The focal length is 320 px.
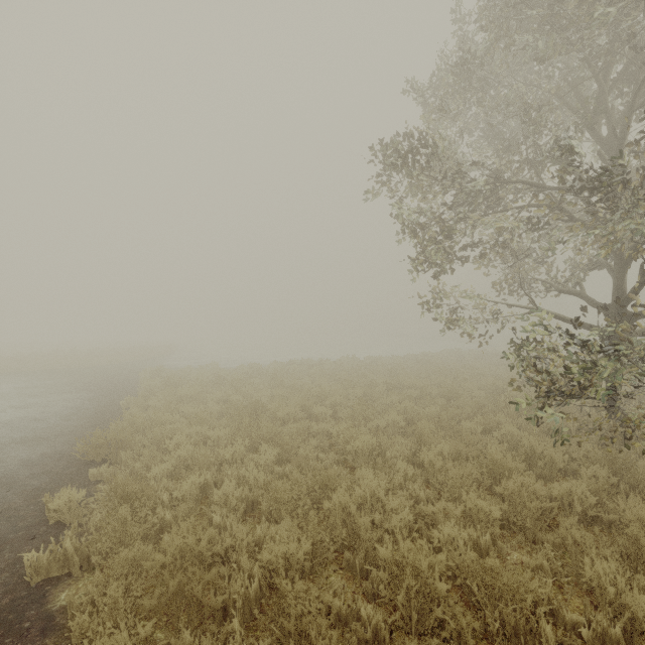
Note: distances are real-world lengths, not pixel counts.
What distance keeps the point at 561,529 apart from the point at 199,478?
4.98 meters

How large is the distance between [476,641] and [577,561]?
1.56 metres

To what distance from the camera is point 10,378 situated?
16.8 meters

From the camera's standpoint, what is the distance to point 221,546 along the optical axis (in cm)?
383

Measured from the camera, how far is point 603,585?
10.7 feet

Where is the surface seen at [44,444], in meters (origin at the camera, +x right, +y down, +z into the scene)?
(-6.54, 2.89, 7.60)

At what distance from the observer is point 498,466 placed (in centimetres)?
515

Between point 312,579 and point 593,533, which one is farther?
point 593,533

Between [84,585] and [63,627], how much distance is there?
0.51 m

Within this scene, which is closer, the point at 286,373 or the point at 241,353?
the point at 286,373

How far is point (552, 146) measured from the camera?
6.26m

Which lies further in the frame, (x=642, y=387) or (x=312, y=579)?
(x=642, y=387)

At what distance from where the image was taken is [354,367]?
17703 mm

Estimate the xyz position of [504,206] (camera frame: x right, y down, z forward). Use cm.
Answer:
(515, -329, 912)

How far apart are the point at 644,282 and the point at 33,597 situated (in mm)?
10268

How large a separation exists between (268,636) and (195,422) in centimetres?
623

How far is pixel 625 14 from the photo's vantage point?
5.80 m

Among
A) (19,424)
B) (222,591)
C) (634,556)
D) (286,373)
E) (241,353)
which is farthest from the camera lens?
(241,353)

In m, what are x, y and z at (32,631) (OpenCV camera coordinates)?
(-2.67, 2.84, 2.97)

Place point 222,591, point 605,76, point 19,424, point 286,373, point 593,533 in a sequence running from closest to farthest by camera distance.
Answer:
point 222,591 → point 593,533 → point 605,76 → point 19,424 → point 286,373

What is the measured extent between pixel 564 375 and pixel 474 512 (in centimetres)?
283

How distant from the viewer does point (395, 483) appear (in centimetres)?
475

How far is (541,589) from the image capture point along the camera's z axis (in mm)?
3006
